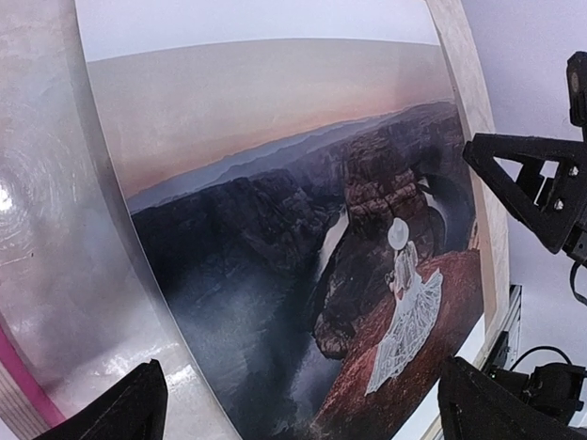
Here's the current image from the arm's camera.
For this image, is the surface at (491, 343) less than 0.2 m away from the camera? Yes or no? No
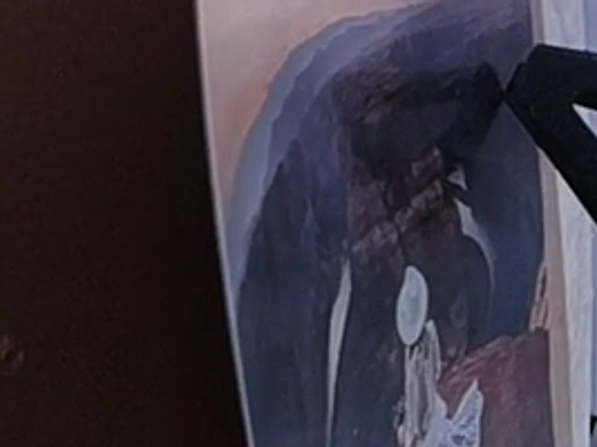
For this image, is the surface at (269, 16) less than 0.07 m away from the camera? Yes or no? No
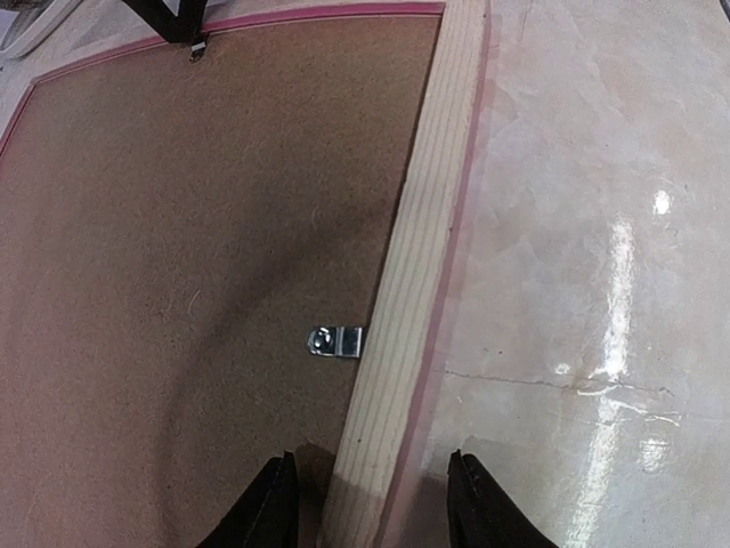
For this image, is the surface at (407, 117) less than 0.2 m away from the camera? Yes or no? Yes
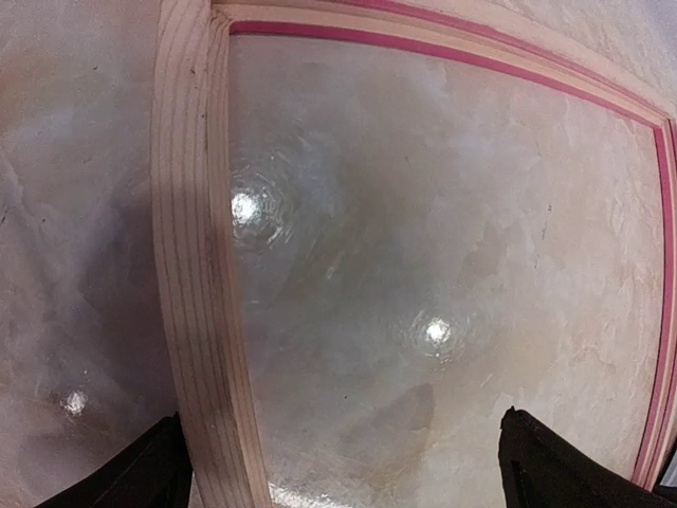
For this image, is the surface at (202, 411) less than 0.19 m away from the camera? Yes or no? Yes
